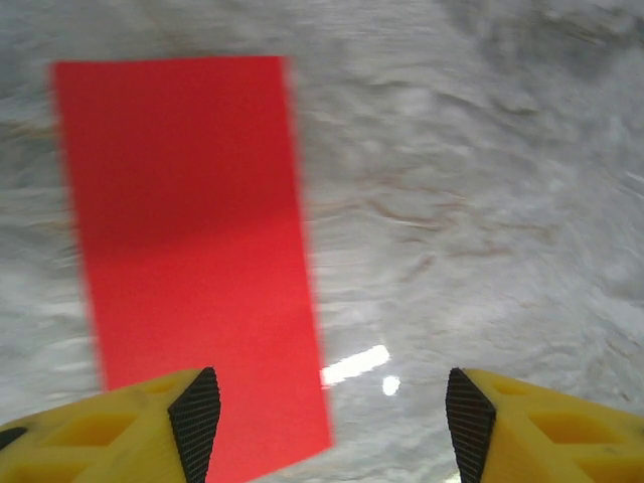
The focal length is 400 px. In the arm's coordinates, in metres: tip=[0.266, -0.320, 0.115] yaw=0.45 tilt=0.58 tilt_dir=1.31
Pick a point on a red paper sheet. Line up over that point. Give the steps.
Red paper sheet: pixel (191, 252)
Where the gripper would land: (248, 313)
Error right in the image ≈ -0.025 m
Error up in the image ≈ 0.030 m
Image right, in the arm's axes = (cos(yaw), sin(yaw)) = (cos(0.45), sin(0.45)) = (0.900, 0.435)
Image up, in the arm's axes = (-sin(yaw), cos(yaw)) = (-0.435, 0.900)
Move = error right × image right + error up × image up = -0.025 × (0.900, 0.435) + 0.030 × (-0.435, 0.900) = (-0.036, 0.016) m
New position = tip + move = (0.266, -0.320) + (-0.036, 0.016) = (0.230, -0.304) m
Length of the move = √((-0.036)² + 0.016²) = 0.039 m
Lined up before the move (within 0.02 m)? 0.039 ≥ 0.02, so no
